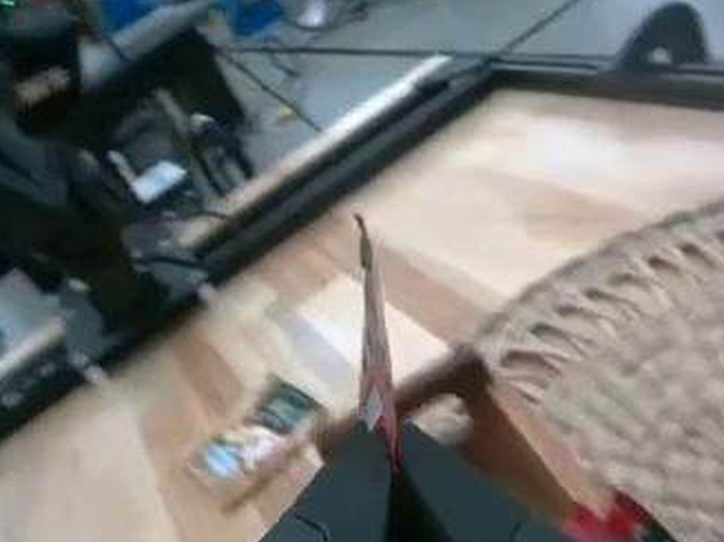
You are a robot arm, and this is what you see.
Operator: Estimate the camera's range to pixel <525, 434>.
Robot: About 23.8 centimeters.
Operator: Distance, pixel <291, 246> to pixel <525, 434>?
Robot: approx 36.2 centimeters
Operator: What is the distance between pixel <324, 271> and pixel <32, 211>, measured point to point?
Robot: I'd say 24.5 centimeters.
Operator: Let me know the depth of pixel <32, 211>.
Robot: The camera is 30.2 centimeters from pixel <32, 211>.
Operator: How far is it from pixel <89, 414> over to pixel <153, 246>?
Robot: Approximately 15.2 centimeters.
Operator: which one closer to camera, pixel <89, 414> or pixel <153, 246>?
Robot: I'd say pixel <89, 414>.
